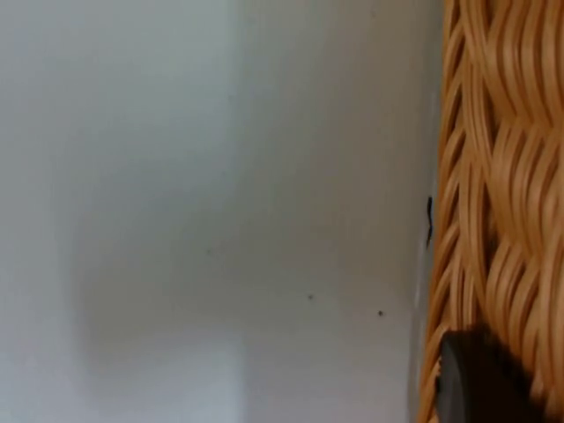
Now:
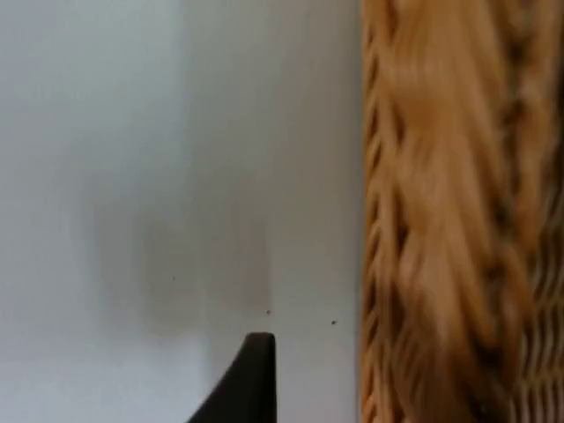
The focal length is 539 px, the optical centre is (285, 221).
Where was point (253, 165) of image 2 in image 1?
[297, 126]
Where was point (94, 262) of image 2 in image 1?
[111, 226]
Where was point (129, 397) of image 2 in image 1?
[141, 382]
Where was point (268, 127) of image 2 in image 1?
[317, 83]
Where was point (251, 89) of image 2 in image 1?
[302, 37]
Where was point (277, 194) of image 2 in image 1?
[320, 162]
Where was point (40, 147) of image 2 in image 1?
[55, 85]
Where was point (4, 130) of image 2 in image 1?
[15, 62]
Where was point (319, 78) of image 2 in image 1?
[378, 31]
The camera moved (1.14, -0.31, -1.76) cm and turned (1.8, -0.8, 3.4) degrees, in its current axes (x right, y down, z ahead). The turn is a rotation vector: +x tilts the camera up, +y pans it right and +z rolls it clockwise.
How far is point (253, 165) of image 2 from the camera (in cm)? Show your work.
Match in image 1: (297, 126)
Lens distortion: small
Corrected for the turn = (297, 126) rotated by (-1.8, 0.8, -3.4) degrees = (299, 143)
Disparity in x = 299 − 253 = 46 px
Pixels from centre = 299 − 285 = 14 px
Depth = (focal length × move right − pixels from centre × move ahead) / disparity = (539 × 1.14 − 14 × (-1.76)) / 46 = (614.46 − (-24.64)) / 46 = 639.1 / 46 = 13.9 cm
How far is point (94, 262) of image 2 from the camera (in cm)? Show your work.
Match in image 1: (111, 226)
Lens distortion: small
Corrected for the turn = (111, 226) rotated by (-1.8, 0.8, -3.4) degrees = (120, 253)
Disparity in x = 120 − 94 = 26 px
Pixels from centre = 120 − 285 = -165 px
Depth = (focal length × move right − pixels from centre × move ahead) / disparity = (539 × 1.14 − (-165) × (-1.76)) / 26 = (614.46 − 290.4) / 26 = 324.06 / 26 = 12.5 cm
